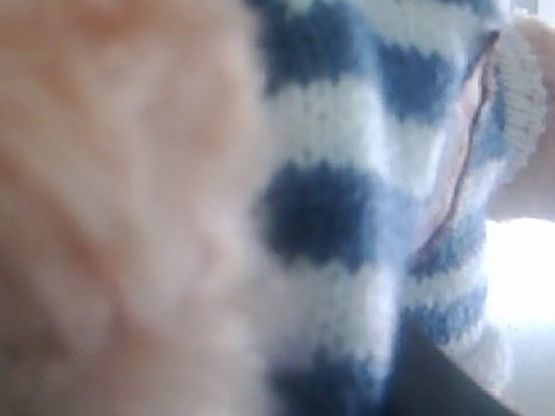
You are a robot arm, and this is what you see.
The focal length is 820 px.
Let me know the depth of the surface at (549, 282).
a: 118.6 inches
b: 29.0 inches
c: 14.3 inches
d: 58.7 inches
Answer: b
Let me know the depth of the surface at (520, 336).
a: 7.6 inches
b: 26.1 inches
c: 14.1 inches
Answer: b
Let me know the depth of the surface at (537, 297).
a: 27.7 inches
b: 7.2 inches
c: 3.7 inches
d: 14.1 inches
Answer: a
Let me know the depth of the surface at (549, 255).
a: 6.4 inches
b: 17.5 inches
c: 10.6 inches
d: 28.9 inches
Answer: d
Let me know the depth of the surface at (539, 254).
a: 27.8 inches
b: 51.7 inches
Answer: a
